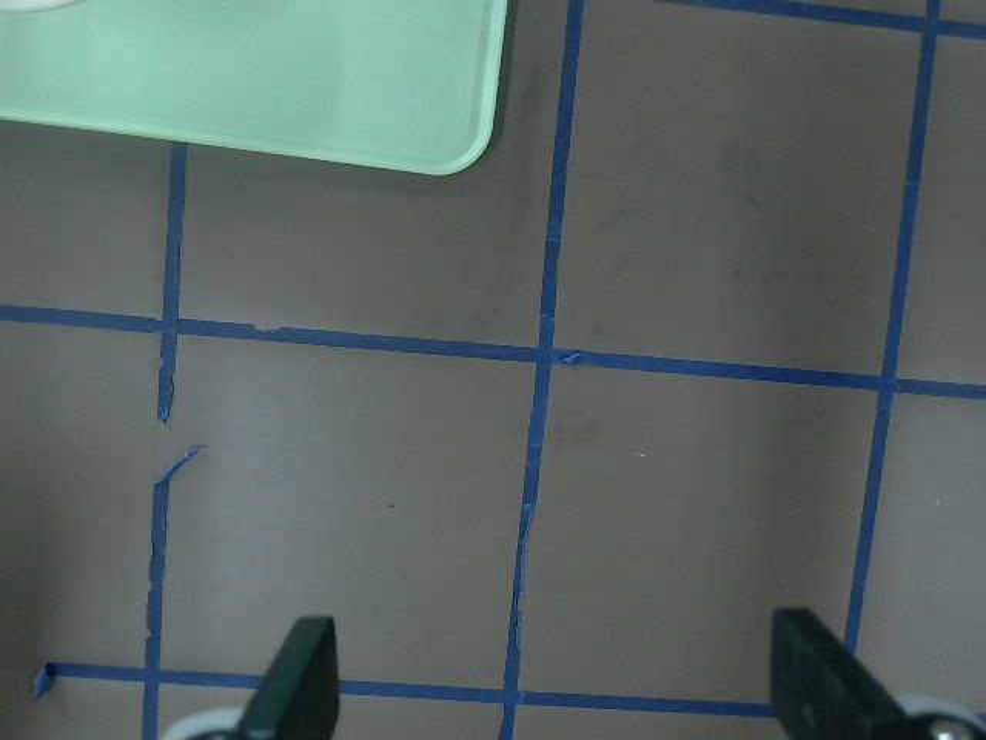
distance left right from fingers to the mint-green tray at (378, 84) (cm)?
8.9 cm left.
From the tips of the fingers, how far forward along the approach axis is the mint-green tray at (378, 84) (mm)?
311 mm.
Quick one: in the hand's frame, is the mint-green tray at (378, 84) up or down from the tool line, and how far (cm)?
20.8 cm up.
